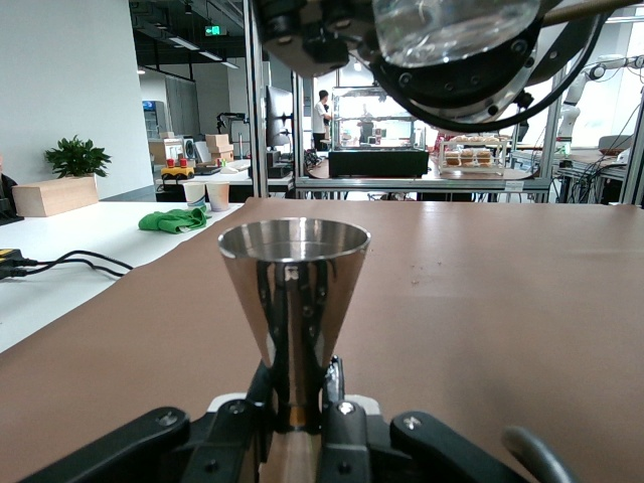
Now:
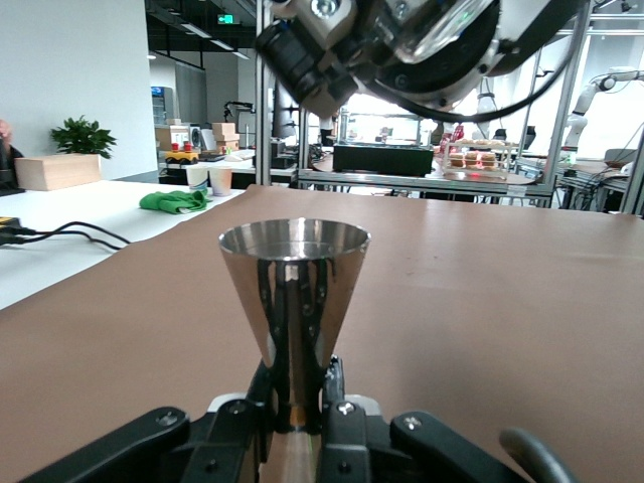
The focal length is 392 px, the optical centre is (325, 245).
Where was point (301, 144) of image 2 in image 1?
[296, 151]
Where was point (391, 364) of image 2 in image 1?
[404, 382]
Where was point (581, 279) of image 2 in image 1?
[586, 277]
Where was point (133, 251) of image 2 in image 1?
[136, 276]
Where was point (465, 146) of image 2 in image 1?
[460, 144]
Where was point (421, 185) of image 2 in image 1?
[417, 186]
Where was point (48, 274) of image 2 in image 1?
[53, 306]
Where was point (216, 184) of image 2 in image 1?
[215, 200]
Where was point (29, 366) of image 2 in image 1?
[41, 408]
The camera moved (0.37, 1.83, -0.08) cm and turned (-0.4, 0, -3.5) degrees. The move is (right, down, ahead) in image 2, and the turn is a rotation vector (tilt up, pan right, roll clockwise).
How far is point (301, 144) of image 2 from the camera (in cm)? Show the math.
Same point in image 1: (296, 151)
Lens distortion: small
Without the rotation = (296, 151) rotated by (0.4, 0, 3.5) degrees = (302, 147)
Disparity in y = 147 - 144 = 3 px, too small to triangulate
Depth by eye: about 193.4 cm
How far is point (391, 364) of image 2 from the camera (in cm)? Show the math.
Same point in image 1: (404, 382)
Lens distortion: small
Without the rotation = (404, 382) rotated by (0.4, 0, 3.5) degrees = (395, 383)
Disparity in y = 383 - 364 = 19 px
Pixels from centre = 383 - 245 = 138 px
Depth = (focal length * move down - pixels from centre * move ahead) / disparity = (392 * 1.83 - 138 * (-0.08)) / 19 = (717.36 - (-11.04)) / 19 = 728.4 / 19 = 38.3 cm
